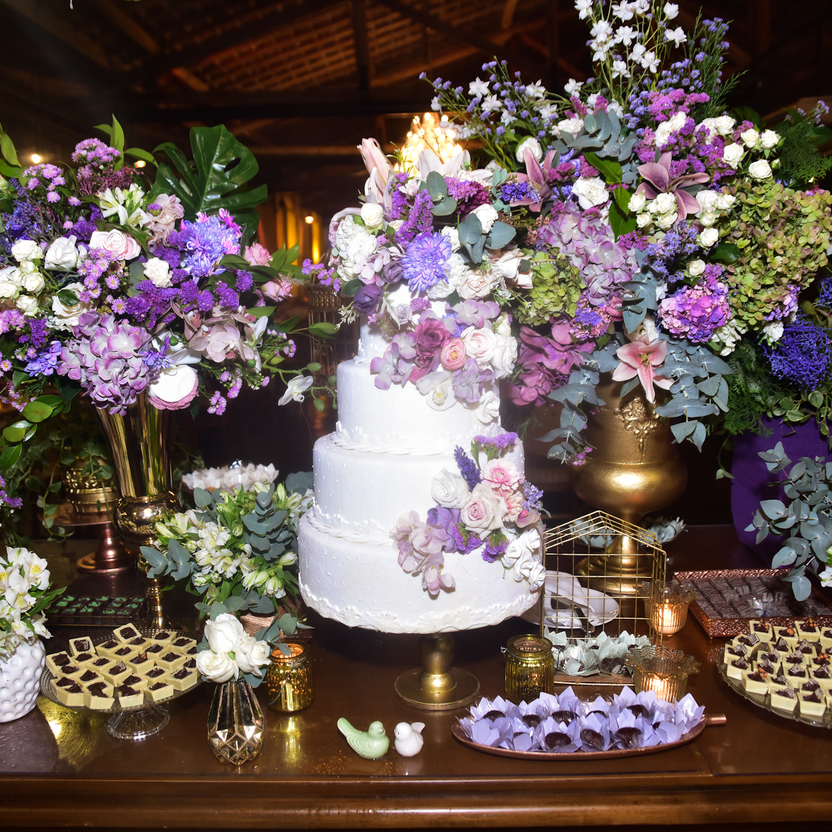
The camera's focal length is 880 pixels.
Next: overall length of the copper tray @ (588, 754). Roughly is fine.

345 millimeters

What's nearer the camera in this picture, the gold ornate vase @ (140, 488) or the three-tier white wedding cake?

The three-tier white wedding cake

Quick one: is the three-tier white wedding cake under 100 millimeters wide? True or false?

False

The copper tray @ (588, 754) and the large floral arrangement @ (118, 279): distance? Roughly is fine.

867 millimeters

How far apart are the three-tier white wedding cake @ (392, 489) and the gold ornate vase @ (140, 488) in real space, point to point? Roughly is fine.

530 millimeters

